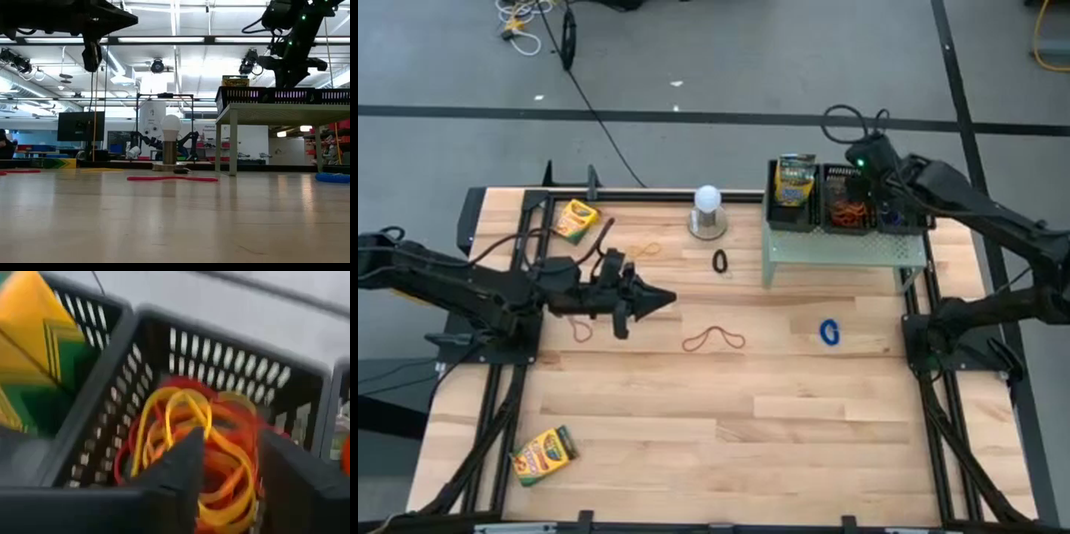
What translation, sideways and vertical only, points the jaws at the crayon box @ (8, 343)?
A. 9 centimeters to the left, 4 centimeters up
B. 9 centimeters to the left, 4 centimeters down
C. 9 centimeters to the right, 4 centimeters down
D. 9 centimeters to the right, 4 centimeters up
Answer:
A
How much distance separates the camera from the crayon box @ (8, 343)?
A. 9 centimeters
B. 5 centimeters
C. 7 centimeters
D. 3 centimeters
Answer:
A
